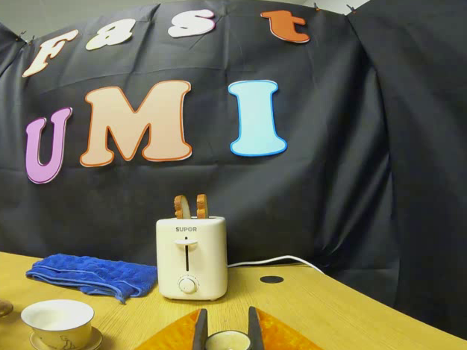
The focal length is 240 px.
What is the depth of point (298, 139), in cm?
72.4
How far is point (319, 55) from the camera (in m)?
0.732
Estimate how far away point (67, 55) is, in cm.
72.9
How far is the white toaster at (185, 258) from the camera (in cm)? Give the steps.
Actual size ~ 13.5 cm
Edges: (156, 260), (226, 257)
Apparent size = sqrt((226 - 156)**2 + (260 - 257)**2) = 70 px
Depth = focal length * actual size / apparent size = 240 * 13.5 / 70 = 46.3 cm
